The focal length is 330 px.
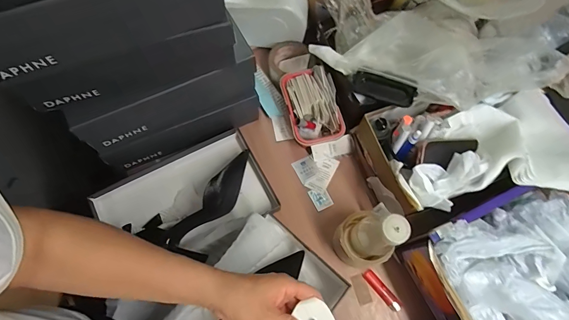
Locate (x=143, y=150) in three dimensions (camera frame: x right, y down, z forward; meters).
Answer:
(-0.261, -0.018, 0.607)

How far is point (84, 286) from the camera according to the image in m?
0.34

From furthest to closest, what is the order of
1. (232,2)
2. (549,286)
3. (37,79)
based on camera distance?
1. (232,2)
2. (549,286)
3. (37,79)

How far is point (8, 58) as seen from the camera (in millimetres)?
355

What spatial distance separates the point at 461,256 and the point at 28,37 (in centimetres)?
60.1

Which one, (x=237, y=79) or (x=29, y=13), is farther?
(x=237, y=79)

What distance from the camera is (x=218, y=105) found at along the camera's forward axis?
1.965 ft

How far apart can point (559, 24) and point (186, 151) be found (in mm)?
682

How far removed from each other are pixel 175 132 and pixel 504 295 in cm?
58.0

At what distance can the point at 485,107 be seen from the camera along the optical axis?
2.078ft

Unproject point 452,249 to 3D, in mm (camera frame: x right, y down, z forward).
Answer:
(238, 127, 464)

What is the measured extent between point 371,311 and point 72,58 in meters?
0.59

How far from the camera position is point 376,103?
0.59 metres

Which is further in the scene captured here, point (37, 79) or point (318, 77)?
point (318, 77)

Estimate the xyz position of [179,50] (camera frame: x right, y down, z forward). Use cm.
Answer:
(-14.5, -15.1, 45.3)

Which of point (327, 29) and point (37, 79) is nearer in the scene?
point (37, 79)

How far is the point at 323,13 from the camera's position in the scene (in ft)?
2.29

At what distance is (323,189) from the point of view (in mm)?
644

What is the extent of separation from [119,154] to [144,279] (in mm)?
306

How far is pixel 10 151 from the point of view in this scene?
4.915 feet

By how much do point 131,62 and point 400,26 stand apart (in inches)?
17.63

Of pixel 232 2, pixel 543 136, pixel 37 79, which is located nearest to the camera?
pixel 37 79

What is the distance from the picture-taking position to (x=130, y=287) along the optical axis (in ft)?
1.16
